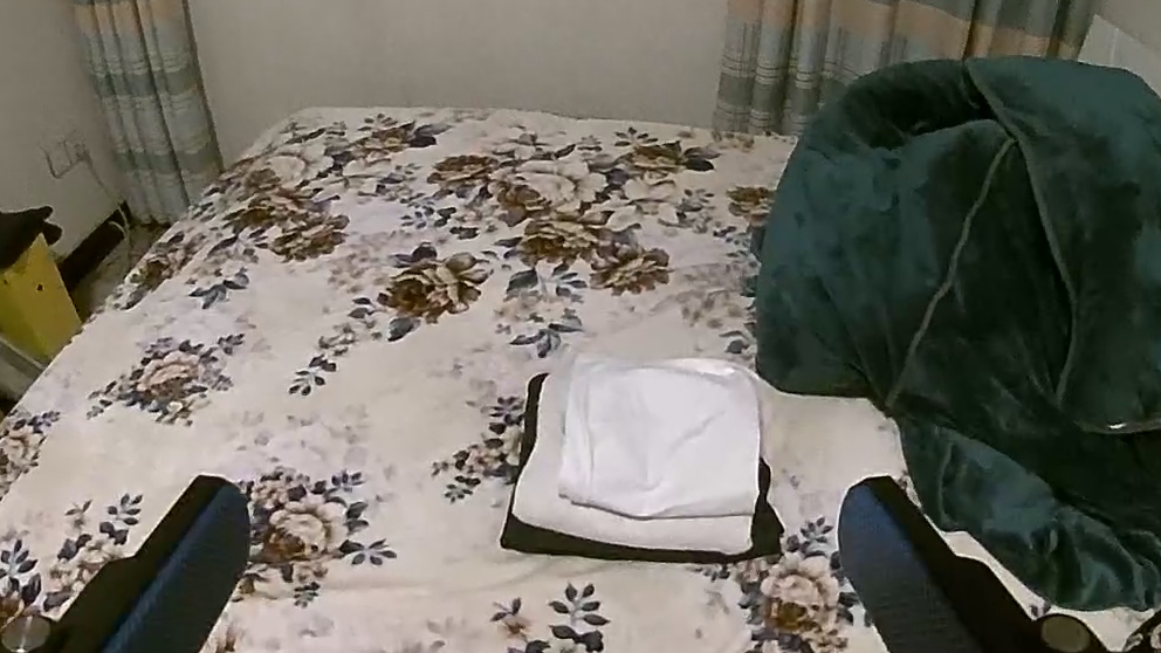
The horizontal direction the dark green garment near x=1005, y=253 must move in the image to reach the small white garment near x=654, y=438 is left.
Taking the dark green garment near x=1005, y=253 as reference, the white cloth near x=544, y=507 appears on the left side in the photo.
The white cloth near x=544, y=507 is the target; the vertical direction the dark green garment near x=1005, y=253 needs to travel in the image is down.
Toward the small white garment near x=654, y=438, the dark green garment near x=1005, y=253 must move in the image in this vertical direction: down.
